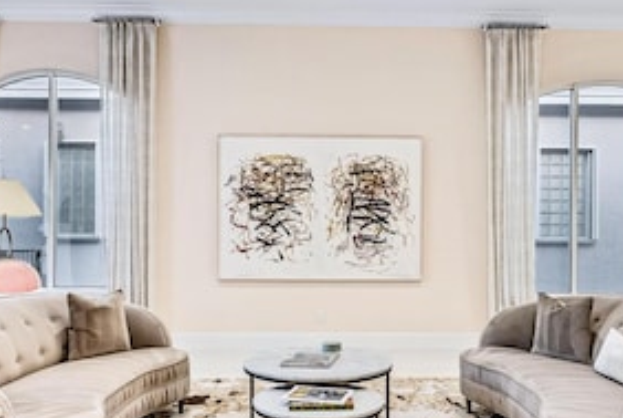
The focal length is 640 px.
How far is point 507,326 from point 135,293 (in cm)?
358

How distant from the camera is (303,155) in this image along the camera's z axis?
21.0ft

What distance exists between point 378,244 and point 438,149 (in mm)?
1134

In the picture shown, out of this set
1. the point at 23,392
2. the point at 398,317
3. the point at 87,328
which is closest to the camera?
the point at 23,392

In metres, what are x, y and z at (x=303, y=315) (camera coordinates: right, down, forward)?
(-0.07, 1.08, 6.33)

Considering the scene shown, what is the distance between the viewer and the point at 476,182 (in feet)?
21.0

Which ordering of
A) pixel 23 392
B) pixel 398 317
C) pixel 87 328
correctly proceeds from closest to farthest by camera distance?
1. pixel 23 392
2. pixel 87 328
3. pixel 398 317

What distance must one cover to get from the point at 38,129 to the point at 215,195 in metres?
1.98

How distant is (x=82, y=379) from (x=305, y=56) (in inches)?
164

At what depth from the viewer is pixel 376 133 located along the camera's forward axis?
645 centimetres

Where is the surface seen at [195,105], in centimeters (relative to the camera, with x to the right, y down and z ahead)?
(-115, -101, 646)

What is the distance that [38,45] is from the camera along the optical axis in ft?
21.4

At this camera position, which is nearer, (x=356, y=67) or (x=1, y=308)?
(x=1, y=308)

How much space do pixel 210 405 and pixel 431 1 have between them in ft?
13.7

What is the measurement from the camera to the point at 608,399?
294cm

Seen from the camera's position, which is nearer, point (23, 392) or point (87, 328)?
point (23, 392)

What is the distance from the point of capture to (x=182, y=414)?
411cm

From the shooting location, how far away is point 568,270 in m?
6.67

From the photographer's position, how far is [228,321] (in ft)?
20.8

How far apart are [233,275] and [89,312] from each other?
2.40m

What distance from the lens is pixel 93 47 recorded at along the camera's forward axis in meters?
6.52

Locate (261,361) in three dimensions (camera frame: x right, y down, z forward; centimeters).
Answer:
(-28, 88, 359)

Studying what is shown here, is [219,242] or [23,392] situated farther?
[219,242]
